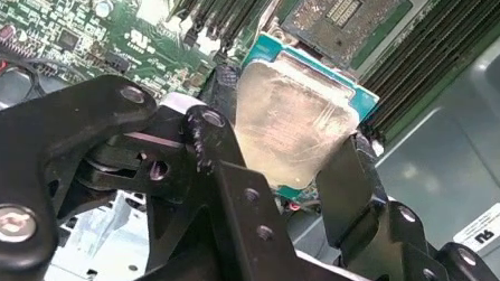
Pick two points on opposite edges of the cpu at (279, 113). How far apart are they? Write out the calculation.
Real size ≈ 4.0 cm
Edge pixels: (236, 84), (334, 149)
Apparent size = √((334 - 236)² + (149 - 84)²) = 118 px
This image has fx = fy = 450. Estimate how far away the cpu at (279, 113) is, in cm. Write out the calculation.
Distance = focal length · real size / apparent size = 450 · 4.0 / 118 = 15.3 cm
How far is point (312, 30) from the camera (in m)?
0.27
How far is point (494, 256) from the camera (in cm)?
20.6
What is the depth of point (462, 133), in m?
0.26
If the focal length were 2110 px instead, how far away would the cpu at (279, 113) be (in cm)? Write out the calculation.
Distance = focal length · real size / apparent size = 2110 · 4.0 / 118 = 71.5 cm
